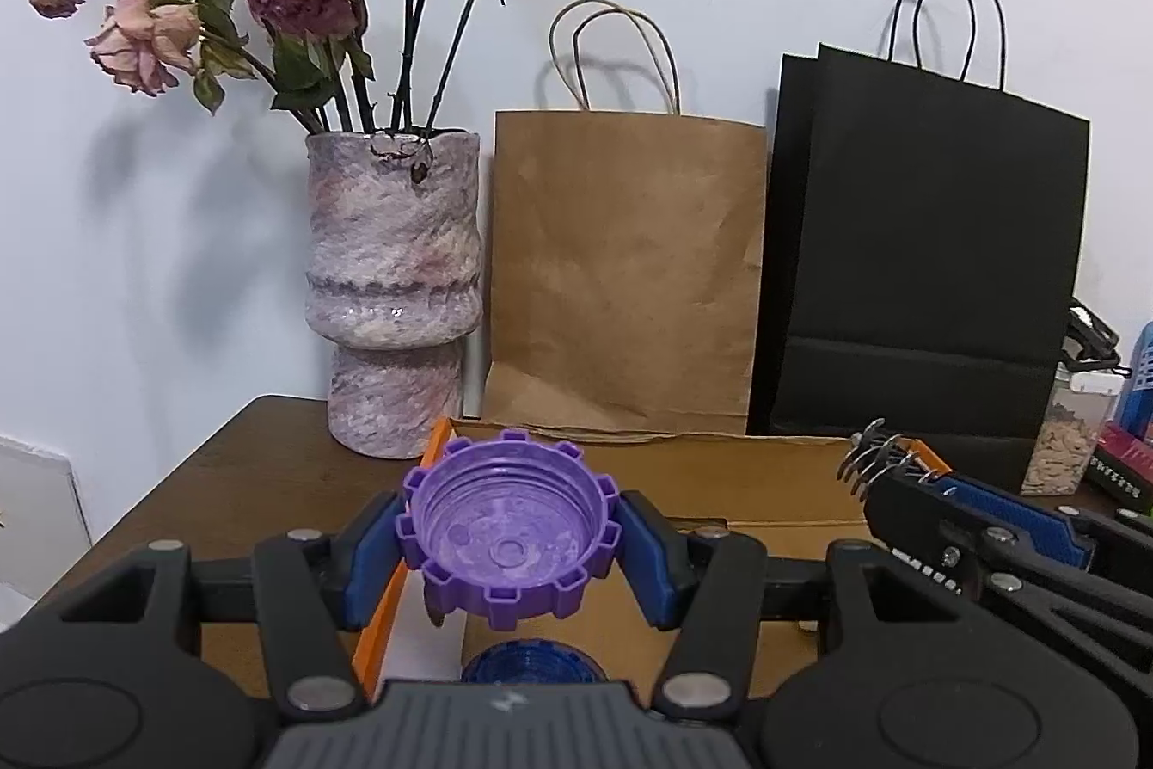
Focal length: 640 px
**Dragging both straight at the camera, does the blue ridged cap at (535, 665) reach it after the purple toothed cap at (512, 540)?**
yes

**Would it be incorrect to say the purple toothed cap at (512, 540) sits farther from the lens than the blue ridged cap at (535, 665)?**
yes

